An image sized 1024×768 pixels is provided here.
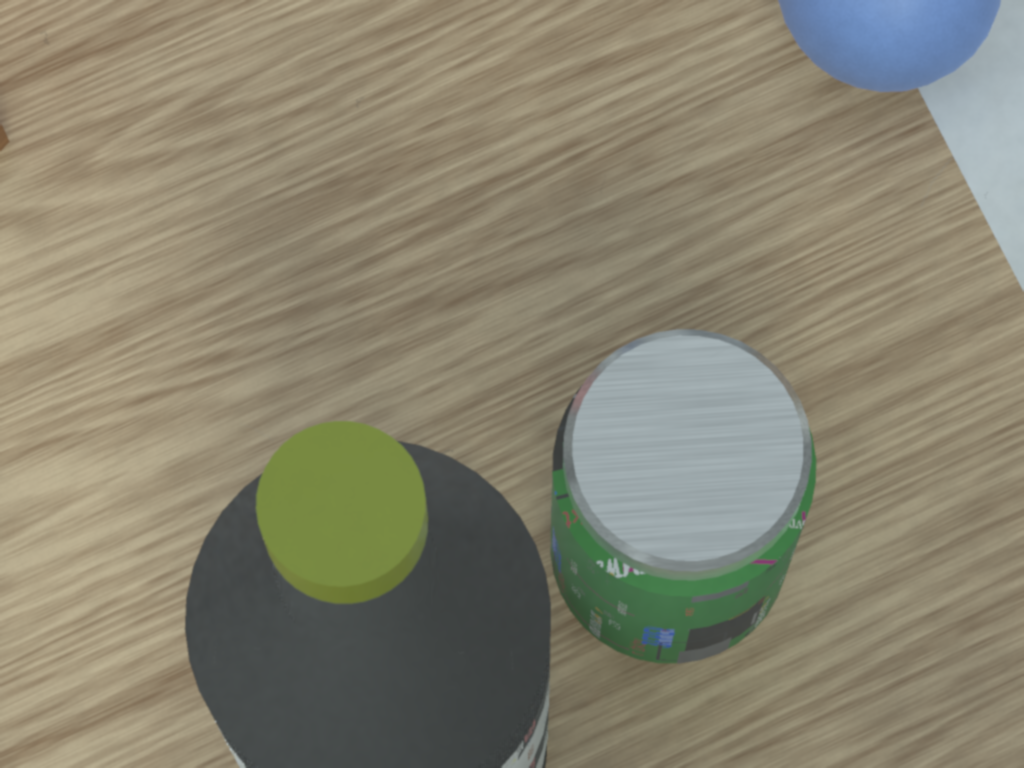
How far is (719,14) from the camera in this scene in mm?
999

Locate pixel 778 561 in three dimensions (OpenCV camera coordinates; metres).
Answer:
(0.062, 0.041, 0.866)

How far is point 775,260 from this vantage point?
98.3cm

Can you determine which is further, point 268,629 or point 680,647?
point 680,647

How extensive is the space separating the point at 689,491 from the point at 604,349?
13.8 centimetres

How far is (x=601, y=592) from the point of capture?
89.0 centimetres

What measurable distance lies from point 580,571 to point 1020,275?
16.6 centimetres

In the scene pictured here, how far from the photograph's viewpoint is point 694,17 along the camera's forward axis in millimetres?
999

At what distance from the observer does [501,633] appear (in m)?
0.749

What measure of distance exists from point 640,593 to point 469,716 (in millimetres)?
121

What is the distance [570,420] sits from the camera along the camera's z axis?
85.0cm

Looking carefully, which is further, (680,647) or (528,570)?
(680,647)

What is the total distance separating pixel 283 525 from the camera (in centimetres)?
65.9

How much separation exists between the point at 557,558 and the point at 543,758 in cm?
5.1

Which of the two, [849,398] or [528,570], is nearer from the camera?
[528,570]

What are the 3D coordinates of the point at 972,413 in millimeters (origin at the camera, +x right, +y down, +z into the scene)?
(120, 8, 973)

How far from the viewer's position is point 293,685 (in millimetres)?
735
